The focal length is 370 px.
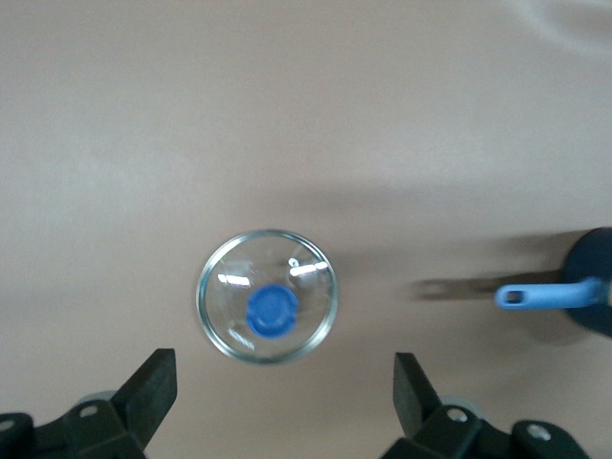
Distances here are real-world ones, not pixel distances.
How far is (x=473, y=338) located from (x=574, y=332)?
0.566 feet

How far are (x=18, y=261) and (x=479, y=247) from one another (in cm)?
57.0

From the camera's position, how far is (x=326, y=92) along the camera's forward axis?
1.483ft

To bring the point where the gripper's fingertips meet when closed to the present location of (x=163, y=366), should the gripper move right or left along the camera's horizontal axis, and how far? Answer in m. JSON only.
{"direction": "left", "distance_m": 0.044}

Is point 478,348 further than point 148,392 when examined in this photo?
Yes

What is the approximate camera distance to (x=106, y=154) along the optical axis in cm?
41.3

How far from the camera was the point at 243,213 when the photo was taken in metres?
0.449

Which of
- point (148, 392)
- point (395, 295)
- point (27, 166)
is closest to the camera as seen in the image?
point (148, 392)

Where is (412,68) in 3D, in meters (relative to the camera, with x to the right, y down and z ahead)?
(0.132, -0.211, 0.470)

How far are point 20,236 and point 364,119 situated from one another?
1.376ft

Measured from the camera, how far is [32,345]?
1.375 feet

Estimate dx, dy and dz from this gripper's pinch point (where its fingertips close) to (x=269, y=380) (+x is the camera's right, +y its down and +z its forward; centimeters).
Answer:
(-4.1, 12.7, 31.3)

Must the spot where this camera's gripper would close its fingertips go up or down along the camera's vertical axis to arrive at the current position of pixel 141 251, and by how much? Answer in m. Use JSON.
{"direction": "up", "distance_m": 0.042}

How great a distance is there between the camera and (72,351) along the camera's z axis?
42.8cm

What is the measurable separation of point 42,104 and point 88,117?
4.6cm

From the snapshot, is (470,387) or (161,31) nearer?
(161,31)

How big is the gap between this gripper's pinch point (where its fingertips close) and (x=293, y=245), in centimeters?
30.3

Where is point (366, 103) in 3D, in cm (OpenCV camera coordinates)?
(7.2, -16.3, 46.3)

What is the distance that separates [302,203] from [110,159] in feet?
0.739

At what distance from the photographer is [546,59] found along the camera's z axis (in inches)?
19.87

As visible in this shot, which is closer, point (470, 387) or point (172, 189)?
point (172, 189)

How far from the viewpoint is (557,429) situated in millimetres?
96

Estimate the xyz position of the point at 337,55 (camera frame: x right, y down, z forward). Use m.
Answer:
(0.034, -0.217, 0.450)

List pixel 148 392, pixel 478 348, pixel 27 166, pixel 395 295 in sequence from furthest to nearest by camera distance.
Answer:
1. pixel 478 348
2. pixel 395 295
3. pixel 27 166
4. pixel 148 392

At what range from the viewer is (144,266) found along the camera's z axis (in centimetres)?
43.3

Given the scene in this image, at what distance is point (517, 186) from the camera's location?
1.694 ft

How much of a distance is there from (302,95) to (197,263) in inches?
9.42
